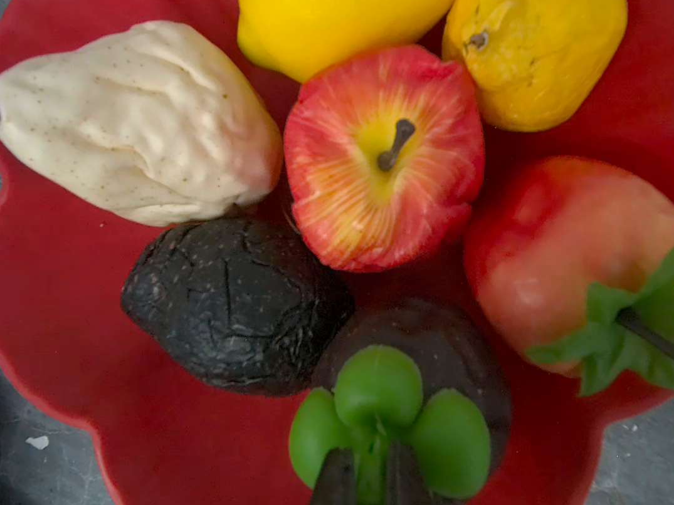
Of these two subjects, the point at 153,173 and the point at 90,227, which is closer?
the point at 153,173

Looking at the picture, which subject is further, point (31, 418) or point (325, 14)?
point (31, 418)

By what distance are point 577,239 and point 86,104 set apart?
0.138m

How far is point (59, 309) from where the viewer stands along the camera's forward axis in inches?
6.51

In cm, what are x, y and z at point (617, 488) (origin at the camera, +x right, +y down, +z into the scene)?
(11.0, 8.6, 16.1)

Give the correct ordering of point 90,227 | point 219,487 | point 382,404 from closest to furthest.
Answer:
point 382,404 → point 219,487 → point 90,227

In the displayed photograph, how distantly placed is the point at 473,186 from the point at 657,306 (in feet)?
0.174

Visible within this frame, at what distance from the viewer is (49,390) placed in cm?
15.5

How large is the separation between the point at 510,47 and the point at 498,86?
10mm

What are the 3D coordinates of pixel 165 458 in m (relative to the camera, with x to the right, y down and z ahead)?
(-0.058, 0.066, 0.155)

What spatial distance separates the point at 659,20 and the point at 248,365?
163 mm

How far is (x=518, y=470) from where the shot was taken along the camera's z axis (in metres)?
0.132

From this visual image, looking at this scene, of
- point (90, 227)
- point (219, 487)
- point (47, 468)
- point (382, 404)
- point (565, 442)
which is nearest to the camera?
point (382, 404)

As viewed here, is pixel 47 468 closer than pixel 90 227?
No

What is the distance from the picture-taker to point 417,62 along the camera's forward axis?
0.373 ft

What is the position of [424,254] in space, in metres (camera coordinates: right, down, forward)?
(0.026, 0.000, 0.121)

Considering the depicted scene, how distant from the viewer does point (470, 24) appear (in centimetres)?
12.0

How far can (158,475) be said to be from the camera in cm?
15.2

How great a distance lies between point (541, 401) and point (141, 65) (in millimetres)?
157

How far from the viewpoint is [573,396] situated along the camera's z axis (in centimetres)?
12.5

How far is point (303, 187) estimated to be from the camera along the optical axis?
0.393 feet

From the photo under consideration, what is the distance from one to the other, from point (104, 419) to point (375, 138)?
0.127 metres

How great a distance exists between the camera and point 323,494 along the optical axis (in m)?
0.079
